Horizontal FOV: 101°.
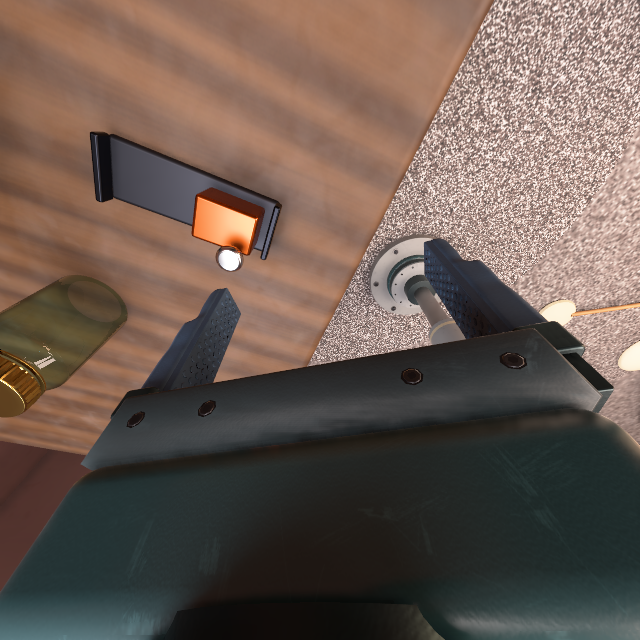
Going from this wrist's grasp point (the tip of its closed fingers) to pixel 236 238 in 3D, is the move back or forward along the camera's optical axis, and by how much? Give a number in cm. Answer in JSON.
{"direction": "forward", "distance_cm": 6.9}

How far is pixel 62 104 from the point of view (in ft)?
0.67

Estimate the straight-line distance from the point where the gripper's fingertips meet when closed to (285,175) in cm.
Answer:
13.7

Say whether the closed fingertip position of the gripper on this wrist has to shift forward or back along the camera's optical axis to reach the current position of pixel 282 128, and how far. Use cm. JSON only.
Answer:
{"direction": "forward", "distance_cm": 6.2}

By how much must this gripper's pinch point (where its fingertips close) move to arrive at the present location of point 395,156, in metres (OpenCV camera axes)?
(0.062, -0.117, 0.073)

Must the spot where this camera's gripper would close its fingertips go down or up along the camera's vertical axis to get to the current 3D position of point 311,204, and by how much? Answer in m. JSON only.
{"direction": "up", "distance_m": 0.086}

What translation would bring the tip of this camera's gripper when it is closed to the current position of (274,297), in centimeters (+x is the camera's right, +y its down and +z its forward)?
(-5.5, -0.4, 15.4)

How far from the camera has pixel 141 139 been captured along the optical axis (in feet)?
0.71

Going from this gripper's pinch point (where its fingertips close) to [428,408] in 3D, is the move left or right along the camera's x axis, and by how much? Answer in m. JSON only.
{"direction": "right", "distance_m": 0.019}

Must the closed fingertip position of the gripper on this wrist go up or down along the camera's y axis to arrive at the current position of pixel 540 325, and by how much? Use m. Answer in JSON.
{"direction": "down", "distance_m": 0.024}

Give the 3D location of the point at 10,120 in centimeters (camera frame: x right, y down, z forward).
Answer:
(-24.7, -15.9, 21.0)

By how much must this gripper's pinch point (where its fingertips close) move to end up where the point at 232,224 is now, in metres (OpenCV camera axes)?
(-0.073, -0.055, 0.062)

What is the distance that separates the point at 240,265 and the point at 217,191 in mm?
68

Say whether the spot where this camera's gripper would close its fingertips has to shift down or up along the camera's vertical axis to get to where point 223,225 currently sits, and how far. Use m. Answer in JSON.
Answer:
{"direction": "up", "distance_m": 0.054}

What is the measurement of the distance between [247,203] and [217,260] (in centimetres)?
5.9

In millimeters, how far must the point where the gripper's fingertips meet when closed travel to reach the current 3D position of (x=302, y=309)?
165

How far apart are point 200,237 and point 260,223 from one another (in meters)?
0.05

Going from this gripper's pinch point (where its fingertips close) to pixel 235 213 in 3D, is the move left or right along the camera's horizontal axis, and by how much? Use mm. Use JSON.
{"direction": "left", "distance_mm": 69}

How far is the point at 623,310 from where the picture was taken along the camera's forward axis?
52.33 inches

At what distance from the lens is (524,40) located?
77.9 cm
